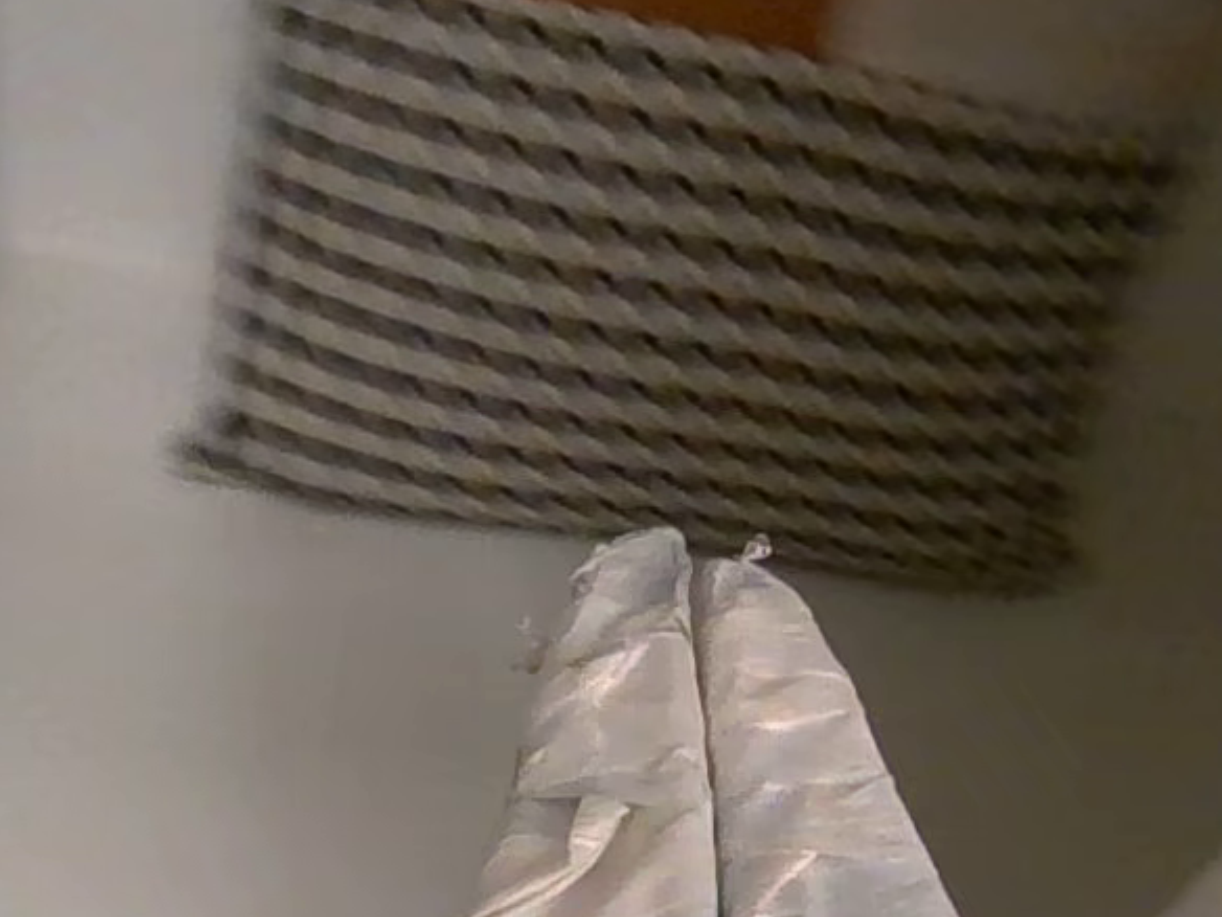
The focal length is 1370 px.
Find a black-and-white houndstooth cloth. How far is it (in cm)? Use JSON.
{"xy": [664, 275], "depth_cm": 65.6}
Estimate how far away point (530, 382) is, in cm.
66.0
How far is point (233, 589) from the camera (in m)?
0.594
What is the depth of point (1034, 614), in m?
0.706
